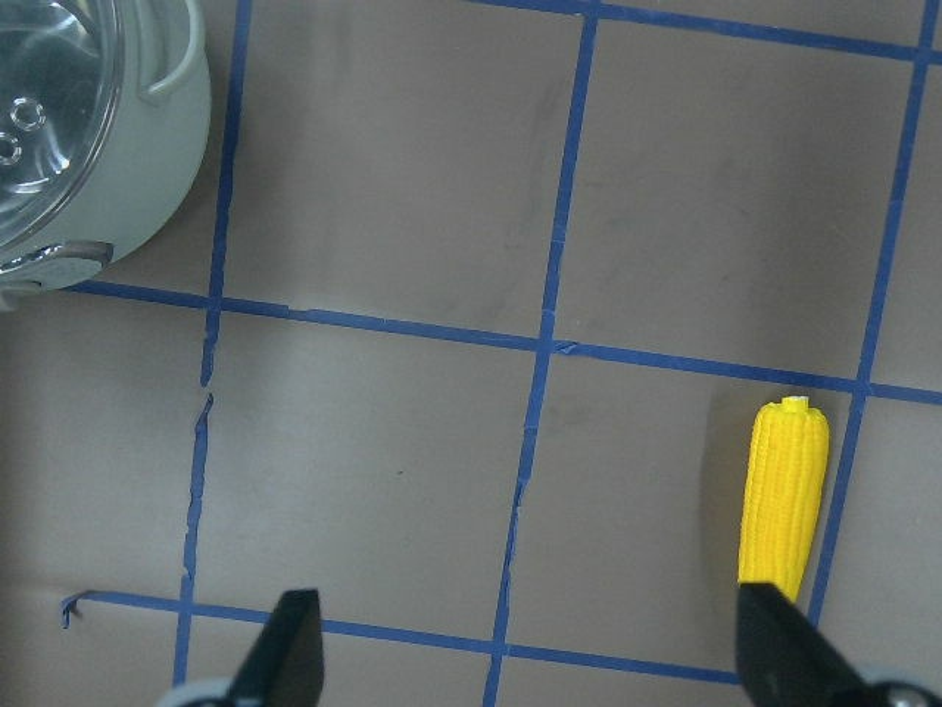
Which way, and how far, should the hand shift sideways to be centered on the lid? In mm, please. -> 268mm left
sideways move needed to align with the corn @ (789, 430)? In mm, please. -> 199mm right
Would the corn remain out ahead of the end effector after it moves 700mm forward? (Y/N) -> N
